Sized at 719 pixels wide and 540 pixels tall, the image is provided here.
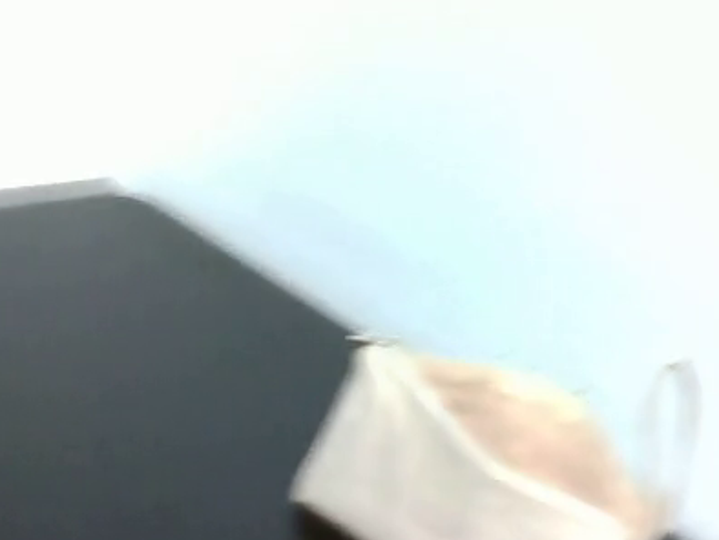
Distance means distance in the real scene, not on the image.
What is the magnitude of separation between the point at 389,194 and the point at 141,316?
0.601 feet

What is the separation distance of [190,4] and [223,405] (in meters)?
0.342

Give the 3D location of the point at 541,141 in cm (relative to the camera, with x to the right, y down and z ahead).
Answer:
(10.9, -7.7, 66.3)

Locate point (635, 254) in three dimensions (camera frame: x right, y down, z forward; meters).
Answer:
(0.160, -0.009, 0.635)

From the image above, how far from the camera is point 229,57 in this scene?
0.829 m

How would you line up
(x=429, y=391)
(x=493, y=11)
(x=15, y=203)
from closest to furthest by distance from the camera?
1. (x=429, y=391)
2. (x=493, y=11)
3. (x=15, y=203)

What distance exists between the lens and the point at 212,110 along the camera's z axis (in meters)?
0.853

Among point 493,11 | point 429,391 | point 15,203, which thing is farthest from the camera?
point 15,203

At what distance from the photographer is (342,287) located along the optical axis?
799mm

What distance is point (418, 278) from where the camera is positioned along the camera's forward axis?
75.0 centimetres

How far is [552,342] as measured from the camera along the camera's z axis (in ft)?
2.253

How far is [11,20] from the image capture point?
97.9 centimetres

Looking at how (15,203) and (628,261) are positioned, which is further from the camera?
(15,203)

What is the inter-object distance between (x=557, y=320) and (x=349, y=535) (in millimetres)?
205

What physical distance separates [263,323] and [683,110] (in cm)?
31.4

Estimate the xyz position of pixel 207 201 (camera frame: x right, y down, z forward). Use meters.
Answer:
(-0.120, -0.054, 0.879)

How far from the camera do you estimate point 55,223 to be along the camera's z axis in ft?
2.690

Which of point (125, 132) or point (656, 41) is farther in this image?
point (125, 132)

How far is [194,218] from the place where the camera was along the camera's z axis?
88.8 cm

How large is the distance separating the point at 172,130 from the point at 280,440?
34.6cm

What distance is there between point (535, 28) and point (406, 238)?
0.172 meters

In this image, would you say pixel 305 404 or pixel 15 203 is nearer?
pixel 305 404

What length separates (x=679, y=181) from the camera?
60.8 cm
